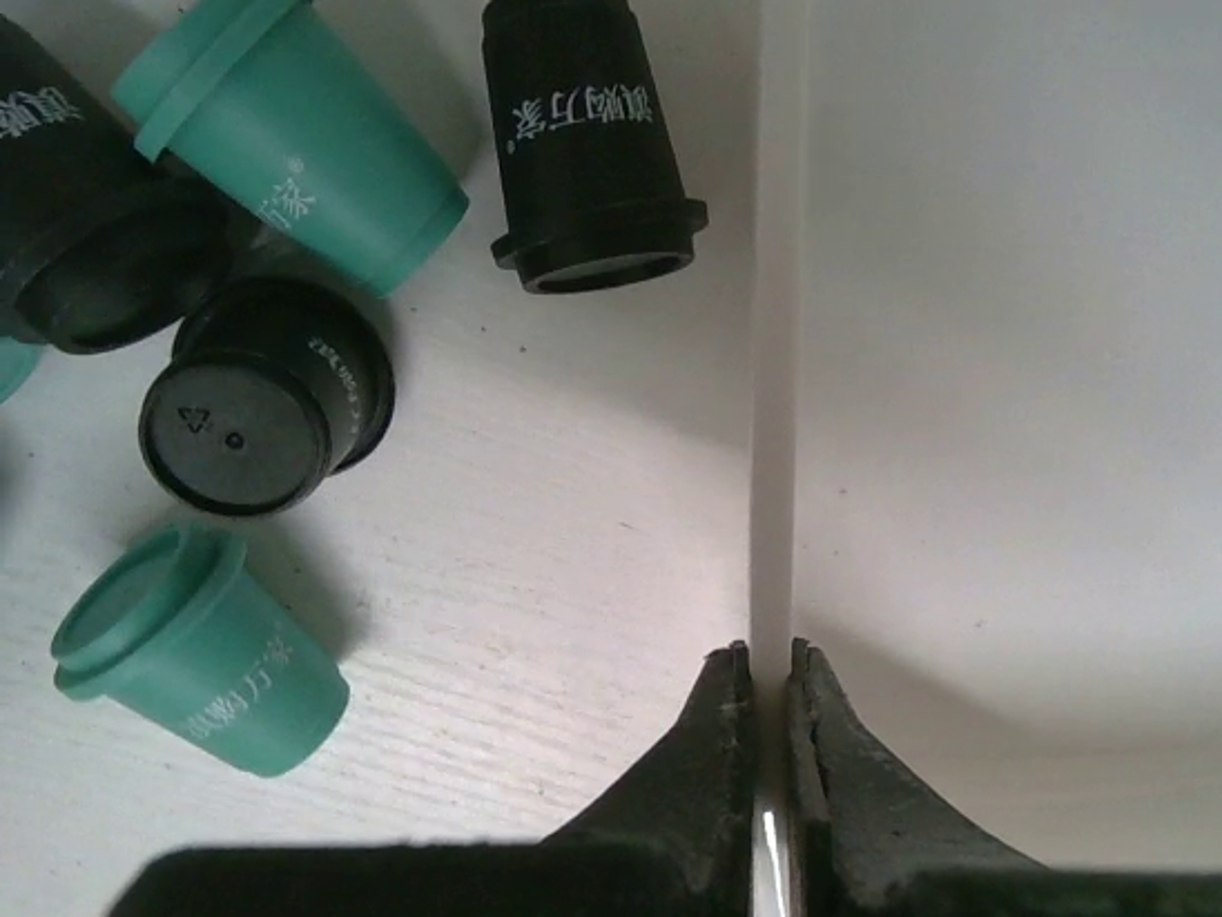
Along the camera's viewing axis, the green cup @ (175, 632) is 13.9 centimetres out.
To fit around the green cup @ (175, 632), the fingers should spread 3.0 centimetres.
